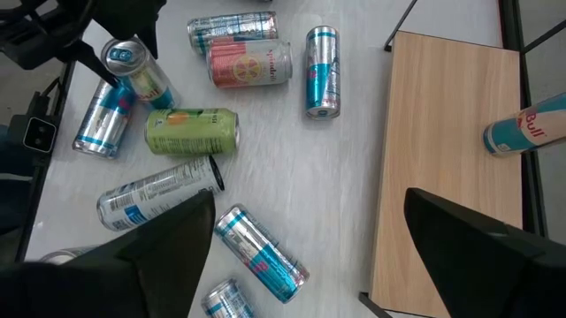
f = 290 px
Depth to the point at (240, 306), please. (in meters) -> 0.354 m
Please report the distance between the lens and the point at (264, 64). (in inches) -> 16.1 in
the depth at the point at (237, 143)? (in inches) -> 16.9 in
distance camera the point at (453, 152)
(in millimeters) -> 403 mm
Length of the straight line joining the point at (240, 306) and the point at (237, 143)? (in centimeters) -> 22.0 cm
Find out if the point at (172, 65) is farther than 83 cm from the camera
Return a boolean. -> false
